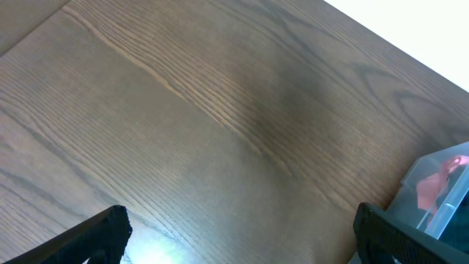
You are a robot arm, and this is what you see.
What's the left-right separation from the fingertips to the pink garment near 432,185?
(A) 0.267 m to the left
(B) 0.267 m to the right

(B) 0.267 m to the right

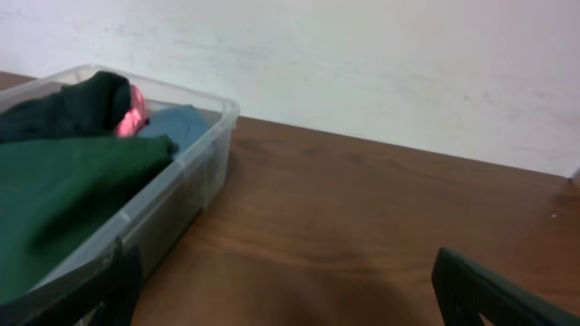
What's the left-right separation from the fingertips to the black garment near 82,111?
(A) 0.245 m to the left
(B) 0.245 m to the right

(A) 0.245 m to the left

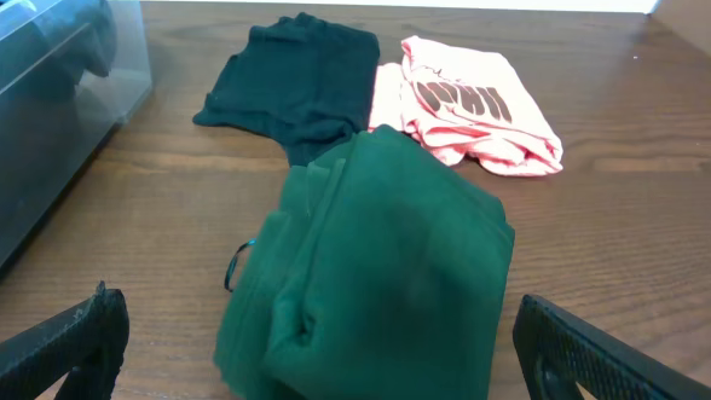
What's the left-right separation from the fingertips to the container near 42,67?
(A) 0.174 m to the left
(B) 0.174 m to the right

(A) 0.174 m to the left

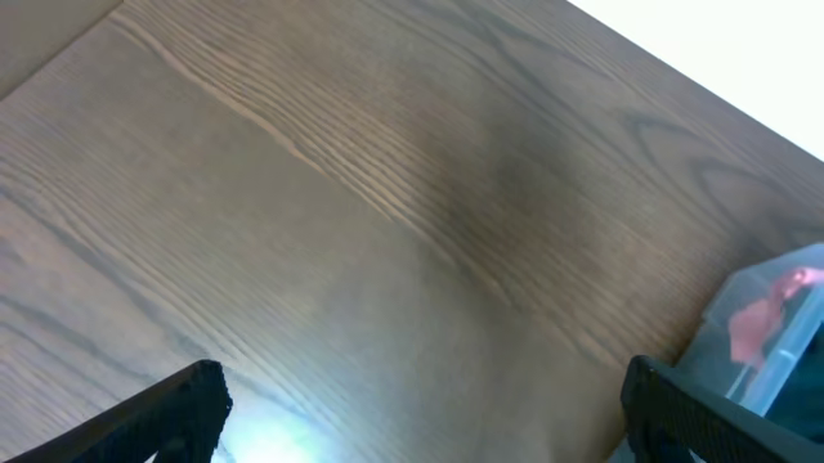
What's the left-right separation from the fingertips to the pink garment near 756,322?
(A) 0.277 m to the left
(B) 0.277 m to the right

(B) 0.277 m to the right

